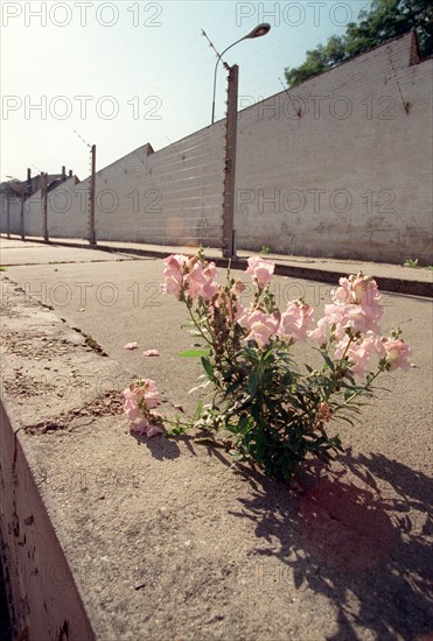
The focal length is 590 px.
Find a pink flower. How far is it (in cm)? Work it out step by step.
Pixel: (355, 305)
Edge pixels: (340, 337), (369, 277)
Size in the image = √((369 - 340)² + (337 - 277)²) = 67 px
Actual size ≈ 10.2 cm
Depth = focal length × actual size / size in the image = 590 × 10.2 / 67 = 89.8 cm
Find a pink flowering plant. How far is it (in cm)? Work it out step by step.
Pixel: (270, 367)
Edge pixels: (130, 386), (407, 367)
Size in the image = √((407 - 130)² + (386 - 367)²) = 278 px
Actual size ≈ 44.1 cm
Depth = focal length × actual size / size in the image = 590 × 44.1 / 278 = 93.6 cm
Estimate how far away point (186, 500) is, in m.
0.892
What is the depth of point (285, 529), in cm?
86.8
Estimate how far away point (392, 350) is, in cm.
93.8
